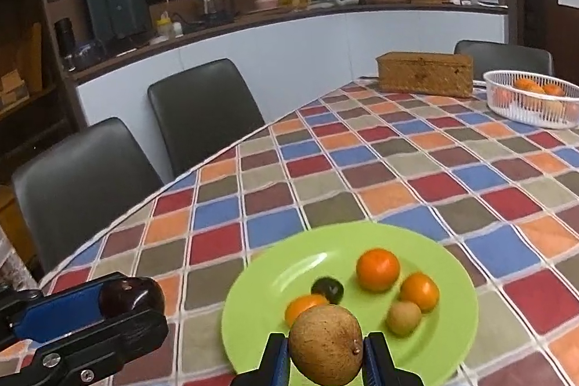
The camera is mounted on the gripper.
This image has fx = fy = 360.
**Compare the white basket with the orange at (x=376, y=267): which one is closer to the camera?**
The orange.

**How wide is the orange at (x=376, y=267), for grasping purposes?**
3.9 cm.

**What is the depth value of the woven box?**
85.2 cm.

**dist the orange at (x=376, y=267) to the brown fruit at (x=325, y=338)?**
20.5 cm.

